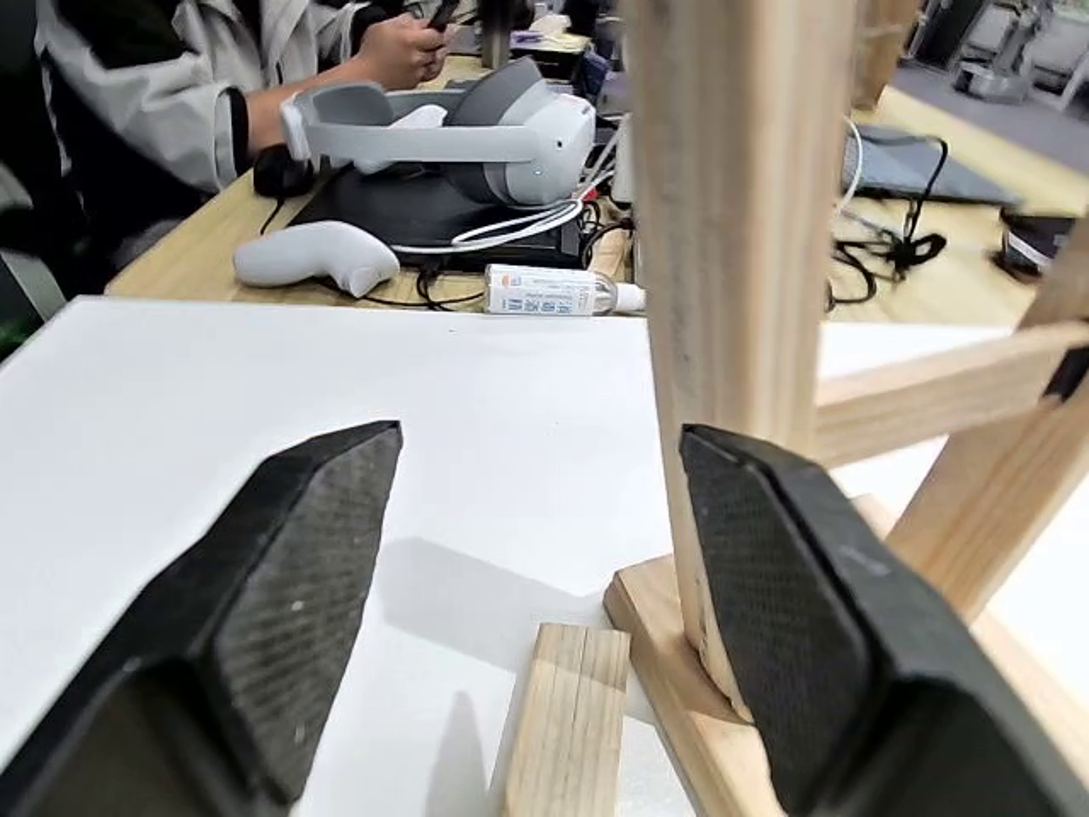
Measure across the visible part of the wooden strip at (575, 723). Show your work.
Physical size ≈ 3.3 cm
Opposite edges: (522, 719), (620, 728)
Size in pixels = sqrt((620 - 522)^2 + (728 - 719)^2) = 98 px
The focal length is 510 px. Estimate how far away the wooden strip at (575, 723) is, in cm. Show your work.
Distance from the camera = focal length * physical size / size in pixels = 510 * 3.3 / 98 = 17.2 cm
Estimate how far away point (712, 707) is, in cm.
17.7
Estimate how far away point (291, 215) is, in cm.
52.1
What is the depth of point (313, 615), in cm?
6.6
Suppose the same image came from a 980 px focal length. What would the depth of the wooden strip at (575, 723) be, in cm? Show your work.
Distance from the camera = focal length * physical size / size in pixels = 980 * 3.3 / 98 = 33.0 cm
